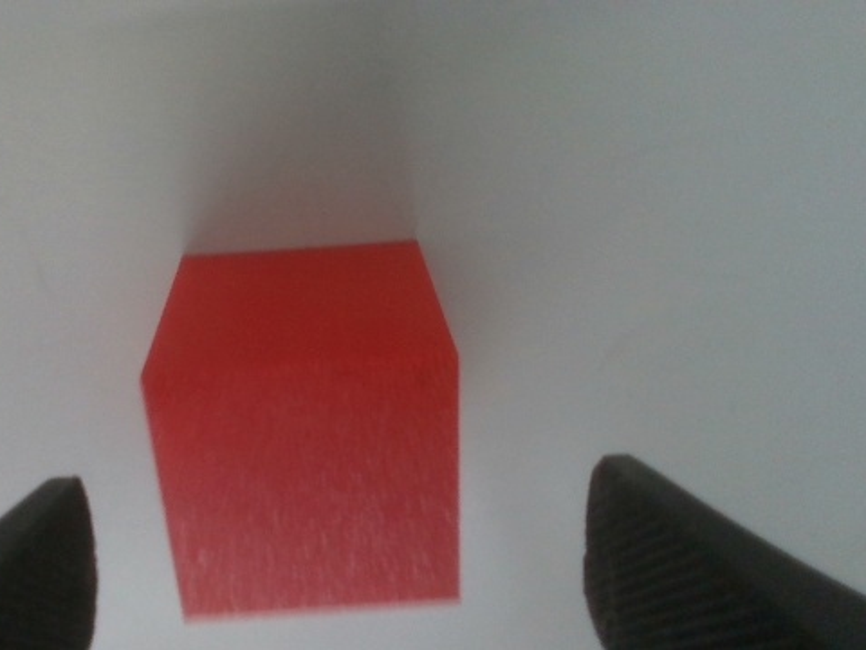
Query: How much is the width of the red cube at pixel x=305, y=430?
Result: 4.6 centimetres
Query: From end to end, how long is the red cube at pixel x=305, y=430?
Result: 6.8 centimetres
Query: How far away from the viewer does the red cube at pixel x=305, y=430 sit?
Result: 12.3 centimetres
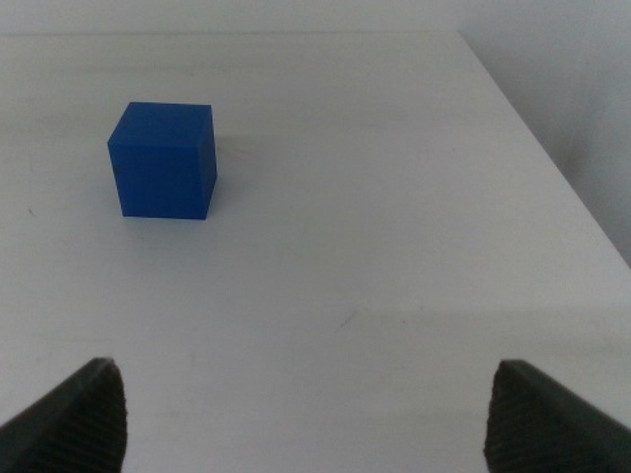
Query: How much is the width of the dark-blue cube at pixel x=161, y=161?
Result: 6.7 centimetres
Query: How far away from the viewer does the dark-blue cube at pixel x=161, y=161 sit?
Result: 34.1 centimetres
